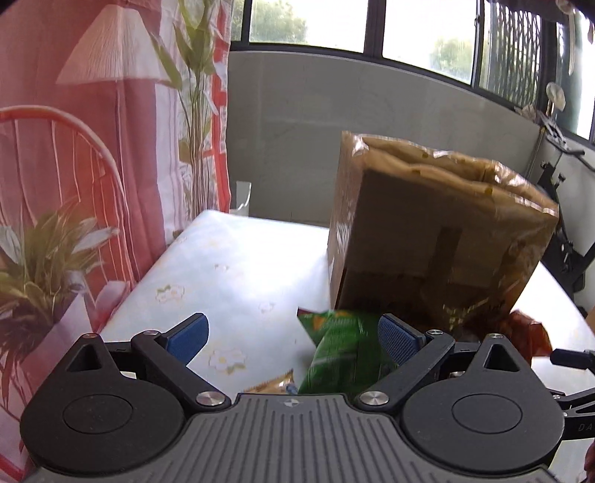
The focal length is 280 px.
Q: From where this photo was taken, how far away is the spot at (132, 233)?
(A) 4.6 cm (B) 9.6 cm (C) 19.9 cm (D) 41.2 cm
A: D
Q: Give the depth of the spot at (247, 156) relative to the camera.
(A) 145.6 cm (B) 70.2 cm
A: A
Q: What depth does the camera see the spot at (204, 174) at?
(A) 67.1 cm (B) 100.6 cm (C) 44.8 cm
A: A
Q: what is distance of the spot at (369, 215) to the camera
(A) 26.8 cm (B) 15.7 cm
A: A
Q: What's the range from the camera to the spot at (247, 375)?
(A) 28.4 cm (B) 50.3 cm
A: A
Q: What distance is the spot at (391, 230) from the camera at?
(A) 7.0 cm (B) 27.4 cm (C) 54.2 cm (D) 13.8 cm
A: B
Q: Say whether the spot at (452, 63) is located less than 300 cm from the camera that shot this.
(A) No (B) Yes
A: B
